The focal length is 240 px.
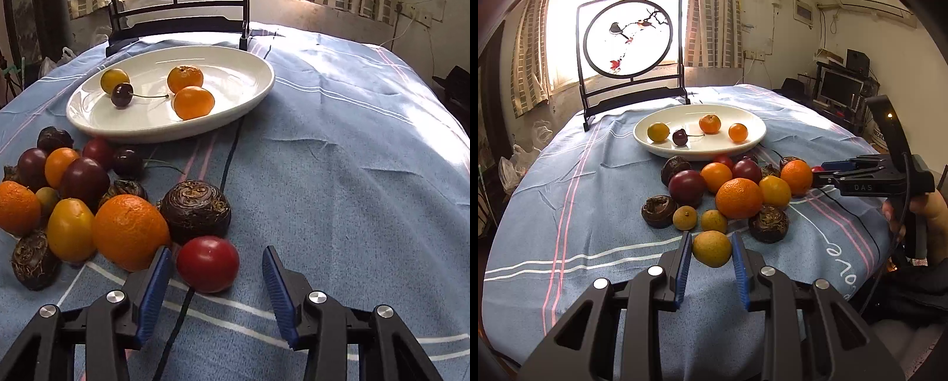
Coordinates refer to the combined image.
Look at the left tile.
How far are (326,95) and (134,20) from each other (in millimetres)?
1361

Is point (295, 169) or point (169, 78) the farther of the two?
point (169, 78)

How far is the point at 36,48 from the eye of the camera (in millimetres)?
971

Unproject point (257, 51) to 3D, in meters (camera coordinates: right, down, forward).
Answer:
(0.052, -0.287, 0.428)

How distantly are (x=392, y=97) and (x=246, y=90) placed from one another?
0.836 feet

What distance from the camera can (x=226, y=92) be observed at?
26.5 centimetres

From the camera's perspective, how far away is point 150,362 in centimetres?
8.9

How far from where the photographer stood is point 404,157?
201 mm

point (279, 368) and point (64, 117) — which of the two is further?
point (64, 117)

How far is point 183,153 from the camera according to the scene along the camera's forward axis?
0.204 meters

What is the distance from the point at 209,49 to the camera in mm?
328

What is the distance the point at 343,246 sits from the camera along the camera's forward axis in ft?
0.465

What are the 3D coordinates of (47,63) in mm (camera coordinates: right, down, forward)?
(-1019, -716, 864)

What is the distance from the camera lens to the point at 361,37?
873 mm

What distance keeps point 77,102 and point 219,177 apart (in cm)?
21.1

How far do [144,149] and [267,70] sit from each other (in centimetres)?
17.2

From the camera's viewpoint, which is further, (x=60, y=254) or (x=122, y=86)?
(x=122, y=86)
